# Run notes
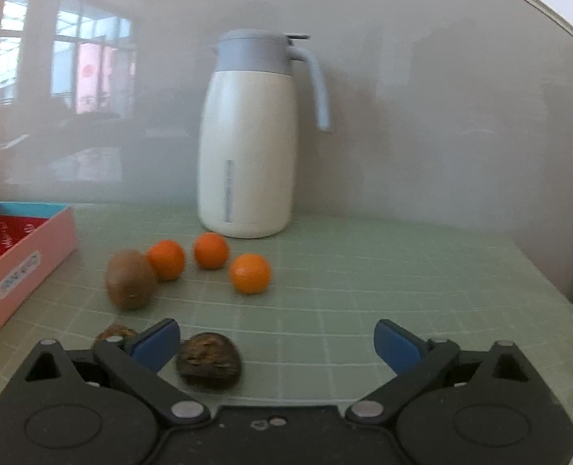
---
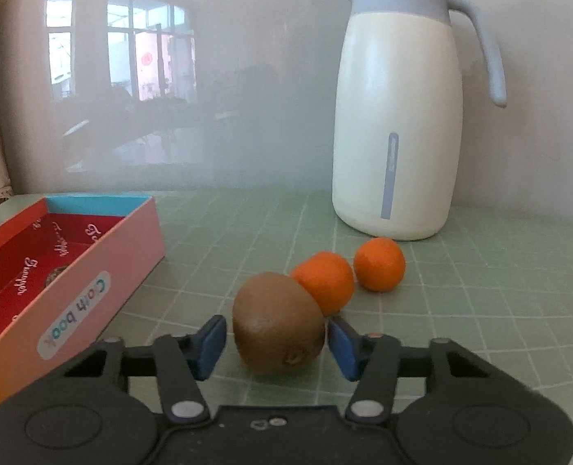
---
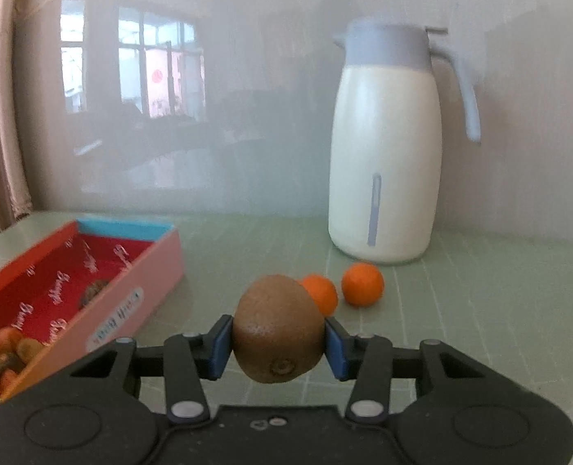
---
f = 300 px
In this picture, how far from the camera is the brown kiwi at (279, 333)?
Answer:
11.2 centimetres
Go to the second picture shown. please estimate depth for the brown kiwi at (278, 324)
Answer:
13.8 centimetres
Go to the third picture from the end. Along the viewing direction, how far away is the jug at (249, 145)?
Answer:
35.1 centimetres
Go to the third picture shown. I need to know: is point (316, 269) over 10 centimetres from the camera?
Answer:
yes
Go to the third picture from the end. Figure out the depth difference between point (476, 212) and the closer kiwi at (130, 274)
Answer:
28.6 centimetres
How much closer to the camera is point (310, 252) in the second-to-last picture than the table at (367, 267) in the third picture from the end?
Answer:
9.0 centimetres
